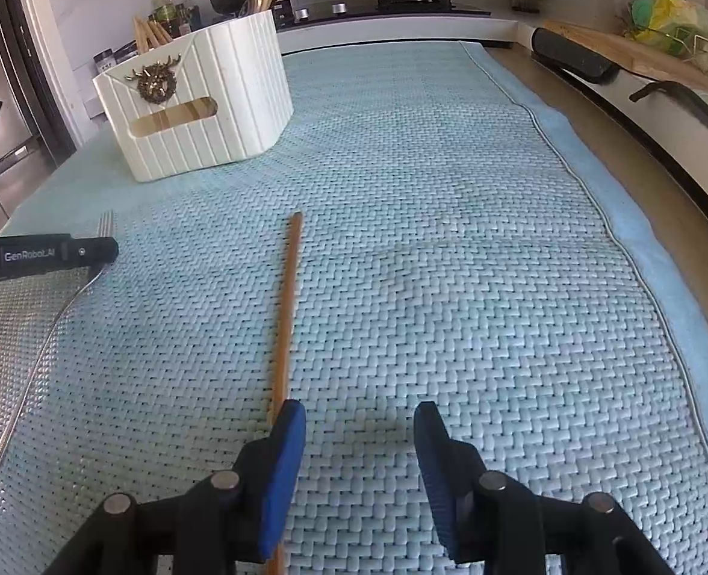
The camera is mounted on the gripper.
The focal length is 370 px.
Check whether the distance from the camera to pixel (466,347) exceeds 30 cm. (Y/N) N
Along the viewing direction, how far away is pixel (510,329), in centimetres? 15.1 cm
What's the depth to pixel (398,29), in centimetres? 58.9 cm
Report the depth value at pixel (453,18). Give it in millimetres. 557 mm
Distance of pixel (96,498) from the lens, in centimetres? 11.4 cm
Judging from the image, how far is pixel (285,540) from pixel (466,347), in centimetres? 10.4 cm
